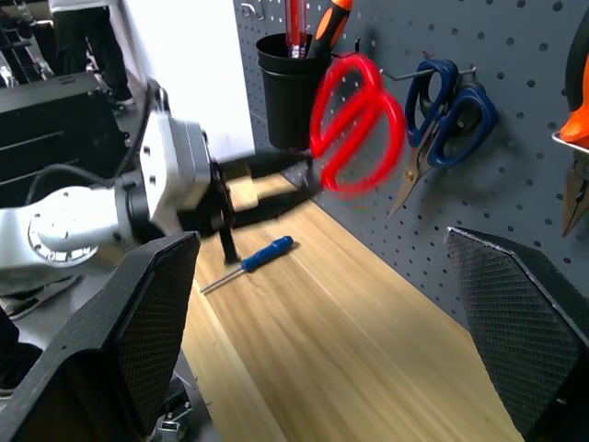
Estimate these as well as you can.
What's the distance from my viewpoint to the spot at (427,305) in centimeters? 44.4
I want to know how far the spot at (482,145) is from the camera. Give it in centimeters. 31.7
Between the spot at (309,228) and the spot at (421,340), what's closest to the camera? spot at (421,340)
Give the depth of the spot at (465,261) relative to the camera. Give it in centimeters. 9.4
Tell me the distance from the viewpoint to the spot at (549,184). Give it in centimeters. 27.9
